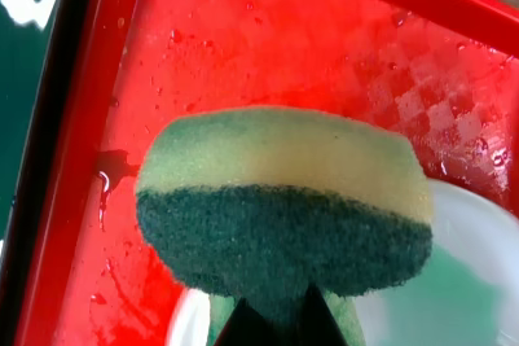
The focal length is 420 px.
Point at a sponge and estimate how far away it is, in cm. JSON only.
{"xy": [285, 205], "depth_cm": 7.6}
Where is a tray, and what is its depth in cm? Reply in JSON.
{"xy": [236, 21], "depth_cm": 17.3}
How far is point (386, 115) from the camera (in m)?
0.20
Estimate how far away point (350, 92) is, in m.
0.19
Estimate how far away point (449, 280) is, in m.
0.21
